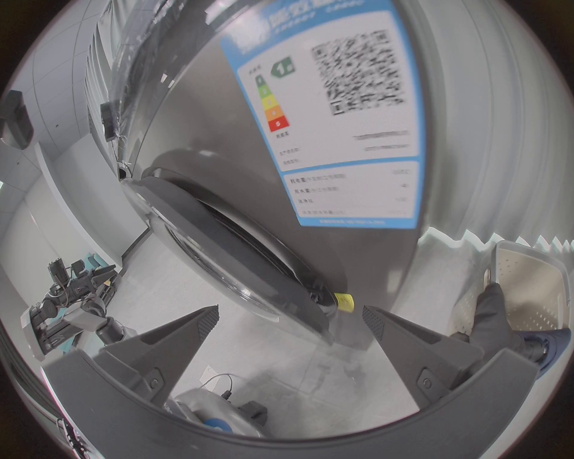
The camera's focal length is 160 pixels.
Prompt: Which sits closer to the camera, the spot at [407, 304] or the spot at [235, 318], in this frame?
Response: The spot at [407, 304].

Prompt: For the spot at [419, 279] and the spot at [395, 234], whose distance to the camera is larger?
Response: The spot at [419, 279].

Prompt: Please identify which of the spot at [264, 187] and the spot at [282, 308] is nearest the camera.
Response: The spot at [264, 187].

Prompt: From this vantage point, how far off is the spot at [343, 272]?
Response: 0.108 metres.

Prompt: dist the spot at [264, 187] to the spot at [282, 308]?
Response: 0.083 metres.

